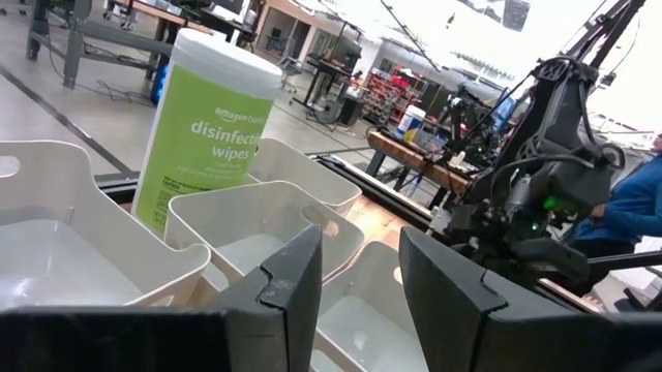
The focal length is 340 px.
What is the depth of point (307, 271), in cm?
7.5
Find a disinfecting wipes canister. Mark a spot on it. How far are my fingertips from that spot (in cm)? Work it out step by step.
Where the fingertips would meet: pixel (364, 247), depth ~ 11.0 cm
Disinfecting wipes canister: pixel (221, 82), depth ~ 29.6 cm
Ahead = object depth - fingertip depth = 29.6 - 11.0 = 18.6 cm
Right of the fingertips ~ -10.9 cm
Down from the fingertips ~ -11.4 cm
Straight-line distance = sqrt(ahead**2 + right**2 + down**2) = sqrt(18.6**2 + (-10.9)**2 + (-11.4)**2) = 24.4 cm
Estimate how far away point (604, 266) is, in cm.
65.2
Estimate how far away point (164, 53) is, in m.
3.256
